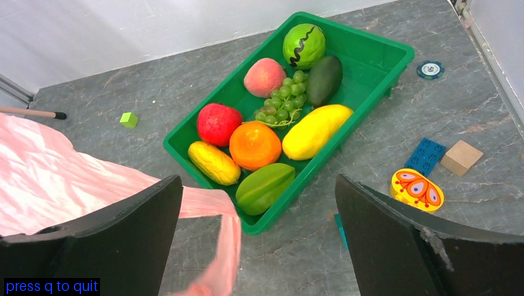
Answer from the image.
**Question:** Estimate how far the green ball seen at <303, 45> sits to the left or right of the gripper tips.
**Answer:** 0.074 metres right

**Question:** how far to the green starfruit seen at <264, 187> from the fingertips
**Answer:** 0.230 metres

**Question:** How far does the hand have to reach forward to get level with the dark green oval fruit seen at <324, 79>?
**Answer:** 0.282 metres

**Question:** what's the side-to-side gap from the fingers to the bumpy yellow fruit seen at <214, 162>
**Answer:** 0.073 metres left

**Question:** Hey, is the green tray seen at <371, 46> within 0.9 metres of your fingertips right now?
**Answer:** yes

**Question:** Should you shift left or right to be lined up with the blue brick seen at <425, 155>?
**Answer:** right

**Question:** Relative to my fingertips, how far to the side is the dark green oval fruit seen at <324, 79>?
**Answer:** 0.104 metres right

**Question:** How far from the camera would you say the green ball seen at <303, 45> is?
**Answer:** 0.456 metres

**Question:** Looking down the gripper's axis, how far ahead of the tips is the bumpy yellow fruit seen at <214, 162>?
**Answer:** 0.170 metres

